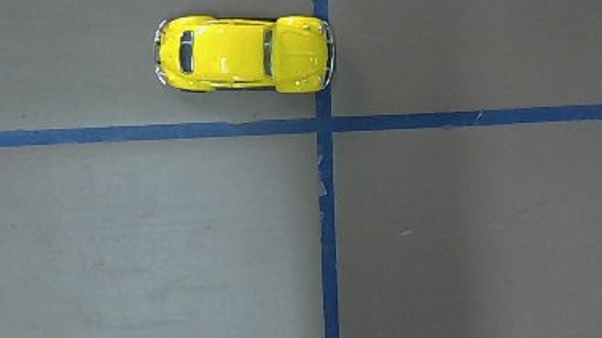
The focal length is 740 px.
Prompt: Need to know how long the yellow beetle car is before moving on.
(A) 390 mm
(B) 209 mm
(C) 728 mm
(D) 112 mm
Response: (D) 112 mm

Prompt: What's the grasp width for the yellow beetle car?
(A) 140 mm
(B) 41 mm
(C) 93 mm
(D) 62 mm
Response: (B) 41 mm

